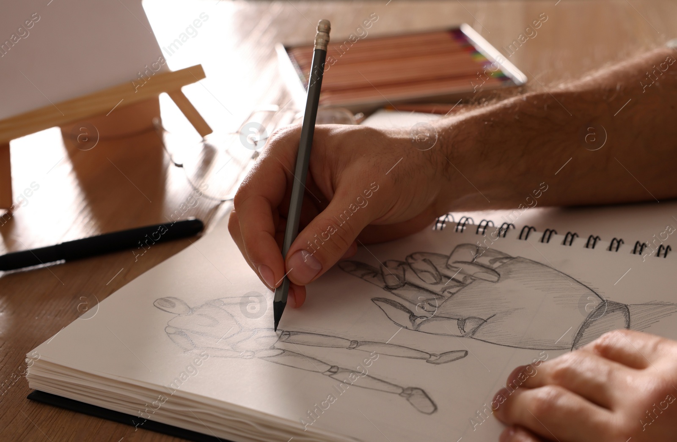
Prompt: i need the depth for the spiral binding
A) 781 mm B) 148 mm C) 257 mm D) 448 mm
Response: D) 448 mm

